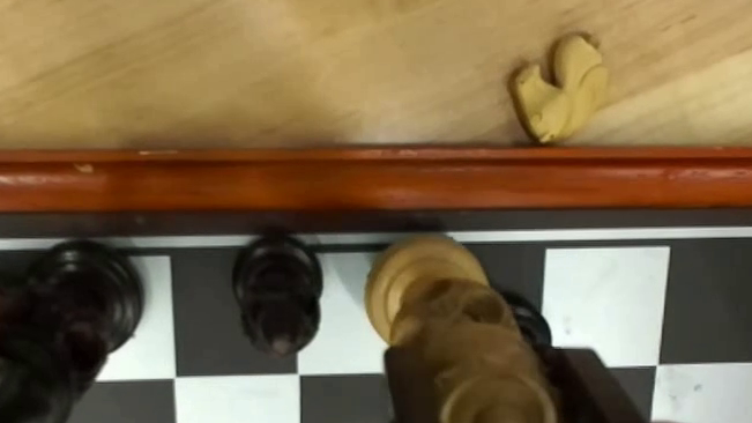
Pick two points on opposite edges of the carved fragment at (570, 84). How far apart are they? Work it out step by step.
Real size ≈ 3.1 cm
Edge pixels: (520, 121), (603, 61)
Size in the image = √((603 - 520)² + (121 - 61)²) = 102 px
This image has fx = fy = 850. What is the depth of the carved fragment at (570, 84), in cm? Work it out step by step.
Depth = focal length × real size / size in the image = 850 × 3.1 / 102 = 25.8 cm
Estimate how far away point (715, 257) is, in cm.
27.4
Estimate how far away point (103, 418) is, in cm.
27.0
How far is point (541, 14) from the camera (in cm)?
27.2
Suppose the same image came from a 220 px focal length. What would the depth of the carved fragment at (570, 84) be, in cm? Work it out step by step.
Depth = focal length × real size / size in the image = 220 × 3.1 / 102 = 6.7 cm
